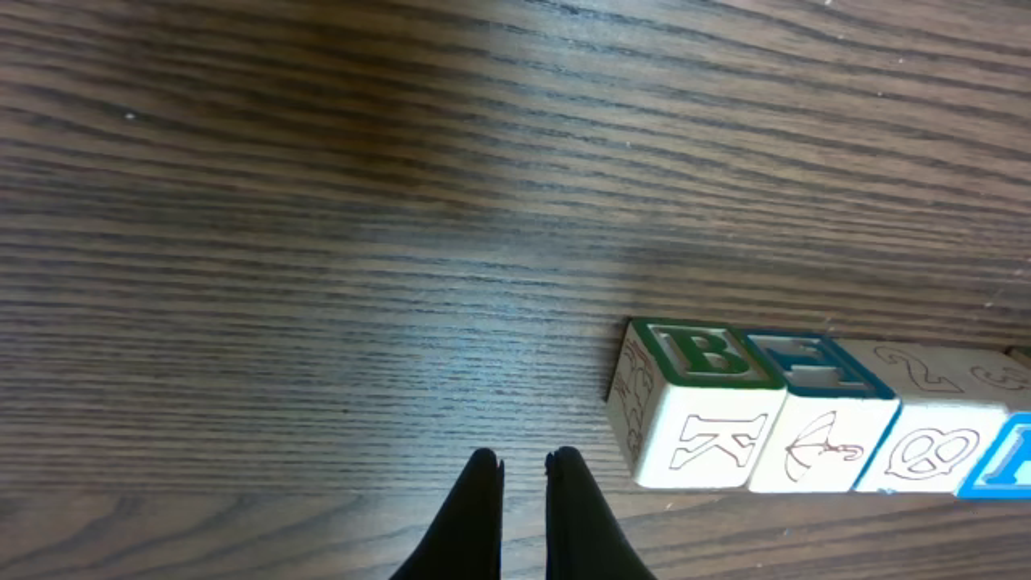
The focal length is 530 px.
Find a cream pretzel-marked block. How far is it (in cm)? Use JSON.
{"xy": [951, 419], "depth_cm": 12.5}
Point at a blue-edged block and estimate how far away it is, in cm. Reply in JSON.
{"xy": [1001, 476], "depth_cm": 13.7}
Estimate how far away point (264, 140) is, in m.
0.107
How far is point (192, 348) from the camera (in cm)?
12.6
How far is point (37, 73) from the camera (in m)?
0.097
